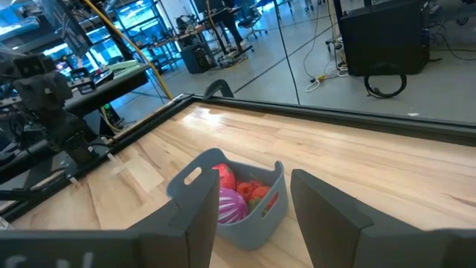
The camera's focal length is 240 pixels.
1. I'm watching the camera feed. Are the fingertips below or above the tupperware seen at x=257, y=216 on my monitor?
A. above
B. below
A. above
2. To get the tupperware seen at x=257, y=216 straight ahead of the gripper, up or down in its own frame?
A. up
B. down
B. down
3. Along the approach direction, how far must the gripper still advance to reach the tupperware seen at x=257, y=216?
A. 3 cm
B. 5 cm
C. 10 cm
C. 10 cm
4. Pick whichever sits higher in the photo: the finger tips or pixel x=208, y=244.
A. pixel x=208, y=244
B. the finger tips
B. the finger tips
